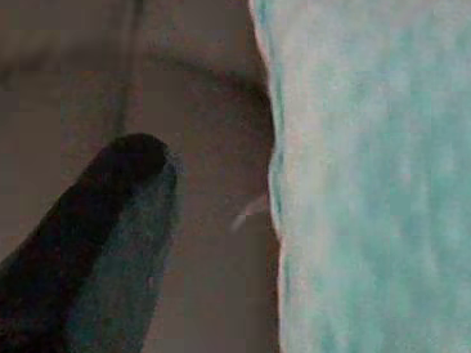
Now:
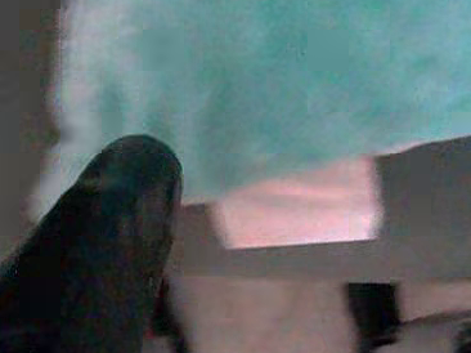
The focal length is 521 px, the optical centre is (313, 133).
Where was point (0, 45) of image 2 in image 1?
[251, 296]
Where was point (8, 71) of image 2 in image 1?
[254, 311]
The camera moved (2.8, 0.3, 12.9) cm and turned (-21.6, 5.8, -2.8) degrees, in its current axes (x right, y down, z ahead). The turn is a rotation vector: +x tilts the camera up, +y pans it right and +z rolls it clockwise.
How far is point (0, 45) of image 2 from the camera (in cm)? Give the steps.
Same point in image 1: (251, 296)
Lens distortion: small
Without the rotation = (251, 296) rotated by (21.6, -5.8, 2.8) degrees = (197, 91)
Shift in x = 197 − 0 = 197 px
Pixels from centre = 197 − 313 = -116 px
Depth = (focal length × move right − pixels from centre × move ahead) ÷ shift = (521 × 2.8 − (-116) × 12.9) ÷ 197 = (1458.8 − (-1496.4)) ÷ 197 = 2955.2 ÷ 197 = 15.0 cm
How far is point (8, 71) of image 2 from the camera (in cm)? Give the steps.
Same point in image 1: (254, 311)
Lens distortion: small
Without the rotation = (254, 311) rotated by (21.6, -5.8, 2.8) degrees = (200, 105)
Shift in x = 200 − 8 = 192 px
Pixels from centre = 200 − 313 = -113 px
Depth = (focal length × move right − pixels from centre × move ahead) ÷ shift = (521 × 2.8 − (-113) × 12.9) ÷ 192 = (1458.8 − (-1457.7)) ÷ 192 = 2916.5 ÷ 192 = 15.2 cm
